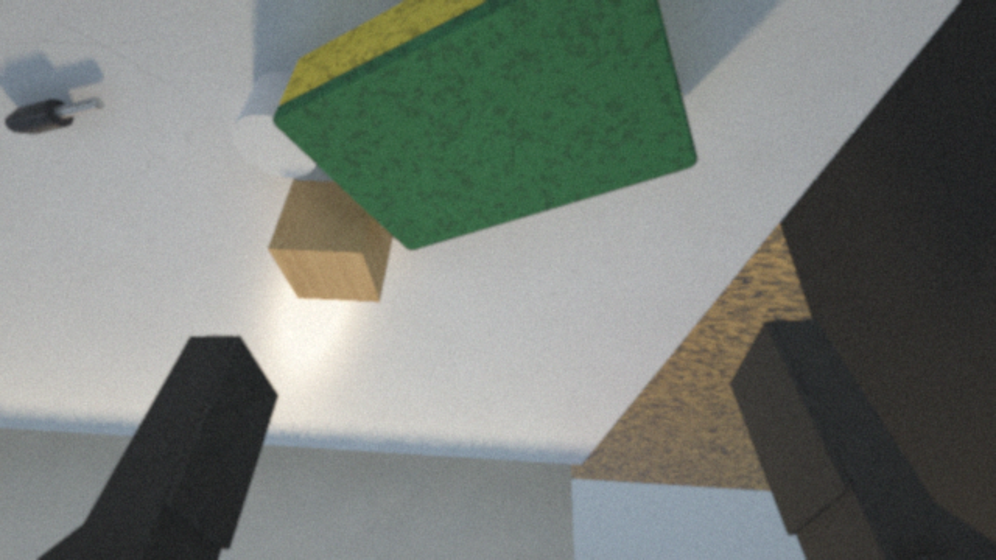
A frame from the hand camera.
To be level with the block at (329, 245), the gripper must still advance 7.7cm.
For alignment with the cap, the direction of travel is left.
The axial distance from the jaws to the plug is 9.9cm.
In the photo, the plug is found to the left of the gripper.
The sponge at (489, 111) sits 6.9cm from the gripper's fingertips.
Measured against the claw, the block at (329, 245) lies left.
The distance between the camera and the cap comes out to 15.7cm.
